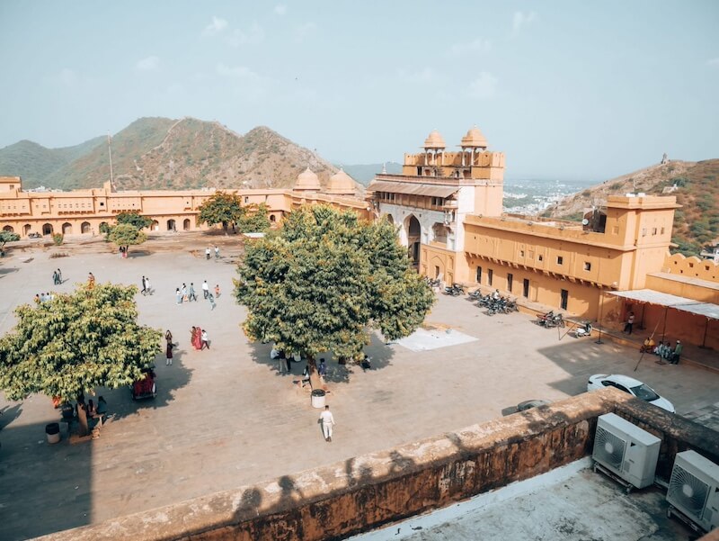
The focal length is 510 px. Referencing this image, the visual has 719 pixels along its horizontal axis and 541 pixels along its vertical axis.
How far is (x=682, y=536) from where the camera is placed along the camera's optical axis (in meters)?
5.45

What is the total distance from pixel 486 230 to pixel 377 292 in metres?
16.7

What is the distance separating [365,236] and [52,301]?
928 cm

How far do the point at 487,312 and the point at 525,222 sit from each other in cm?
551

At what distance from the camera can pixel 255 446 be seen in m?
13.6

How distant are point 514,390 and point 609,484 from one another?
11.3 meters

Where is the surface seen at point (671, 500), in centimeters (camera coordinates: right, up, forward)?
(348, -256, 570)

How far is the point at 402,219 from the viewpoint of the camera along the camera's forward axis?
1443 inches

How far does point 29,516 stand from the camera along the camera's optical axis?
1074 centimetres

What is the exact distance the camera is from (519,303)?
90.6ft

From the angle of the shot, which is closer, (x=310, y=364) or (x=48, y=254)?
(x=310, y=364)

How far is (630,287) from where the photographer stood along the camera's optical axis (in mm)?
23031

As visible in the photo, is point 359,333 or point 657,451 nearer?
point 657,451

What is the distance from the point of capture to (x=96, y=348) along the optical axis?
13.3m

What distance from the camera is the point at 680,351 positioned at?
19938 millimetres

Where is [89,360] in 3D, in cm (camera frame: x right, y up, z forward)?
(-693, -230, 1312)

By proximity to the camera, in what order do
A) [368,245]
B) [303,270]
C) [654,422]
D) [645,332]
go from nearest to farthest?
[654,422]
[303,270]
[368,245]
[645,332]

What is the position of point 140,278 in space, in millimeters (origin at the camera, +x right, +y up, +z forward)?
(-15042, -556, 35156)

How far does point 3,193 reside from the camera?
5134cm

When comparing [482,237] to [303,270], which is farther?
[482,237]

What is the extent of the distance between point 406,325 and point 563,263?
13126mm

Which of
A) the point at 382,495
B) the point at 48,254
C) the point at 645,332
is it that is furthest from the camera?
the point at 48,254

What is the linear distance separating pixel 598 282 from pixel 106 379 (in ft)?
68.4
